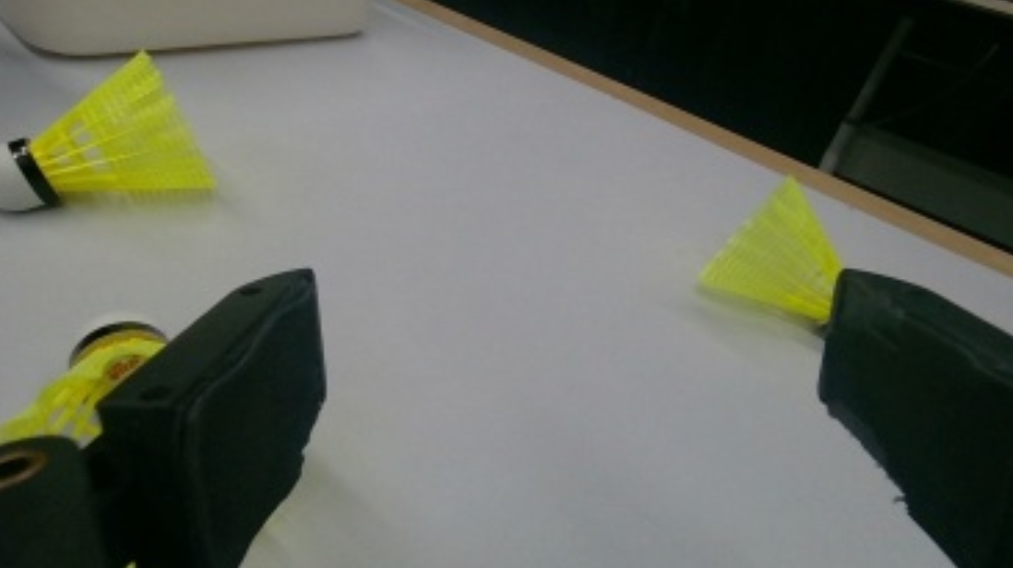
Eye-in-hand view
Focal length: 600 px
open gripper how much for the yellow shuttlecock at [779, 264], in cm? 4.9 centimeters
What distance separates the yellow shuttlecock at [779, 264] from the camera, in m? 0.275 meters
